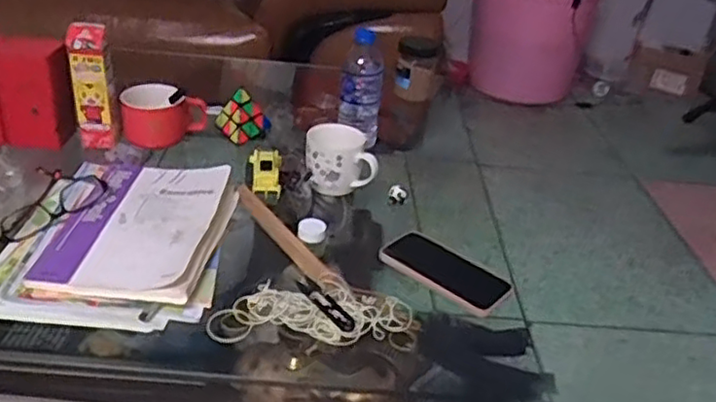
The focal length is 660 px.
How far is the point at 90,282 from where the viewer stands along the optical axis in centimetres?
69.3

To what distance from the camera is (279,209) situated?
88.1 cm

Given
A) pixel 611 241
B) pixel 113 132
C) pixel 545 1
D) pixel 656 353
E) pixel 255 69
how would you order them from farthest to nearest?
pixel 545 1, pixel 255 69, pixel 611 241, pixel 656 353, pixel 113 132

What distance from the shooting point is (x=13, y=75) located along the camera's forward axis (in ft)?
3.075

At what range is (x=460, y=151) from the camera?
192.2cm

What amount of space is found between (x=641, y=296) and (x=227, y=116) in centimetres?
101.5

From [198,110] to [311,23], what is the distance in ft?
2.952

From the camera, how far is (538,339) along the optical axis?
52.42 inches

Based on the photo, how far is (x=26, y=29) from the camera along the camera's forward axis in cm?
176.5

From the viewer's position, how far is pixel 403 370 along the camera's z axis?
2.435 feet

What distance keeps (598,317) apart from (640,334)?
0.089 m

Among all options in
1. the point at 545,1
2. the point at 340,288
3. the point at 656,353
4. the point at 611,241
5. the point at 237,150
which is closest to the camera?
the point at 340,288

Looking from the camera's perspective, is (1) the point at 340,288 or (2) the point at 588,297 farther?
(2) the point at 588,297

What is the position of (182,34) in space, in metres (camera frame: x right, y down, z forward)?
(-0.460, -0.437, 1.714)

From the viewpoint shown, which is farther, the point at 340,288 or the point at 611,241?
the point at 611,241

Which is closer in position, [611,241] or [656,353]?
[656,353]

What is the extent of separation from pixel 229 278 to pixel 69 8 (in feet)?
3.613

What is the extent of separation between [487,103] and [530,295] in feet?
3.574

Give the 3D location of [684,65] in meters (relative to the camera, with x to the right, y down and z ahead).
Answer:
(1.238, -0.515, 2.529)

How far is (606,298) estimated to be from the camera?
146.7 centimetres

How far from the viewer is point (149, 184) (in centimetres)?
86.7

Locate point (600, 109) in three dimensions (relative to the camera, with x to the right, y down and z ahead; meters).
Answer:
(0.924, -0.350, 2.531)

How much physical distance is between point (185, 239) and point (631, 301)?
3.621 ft
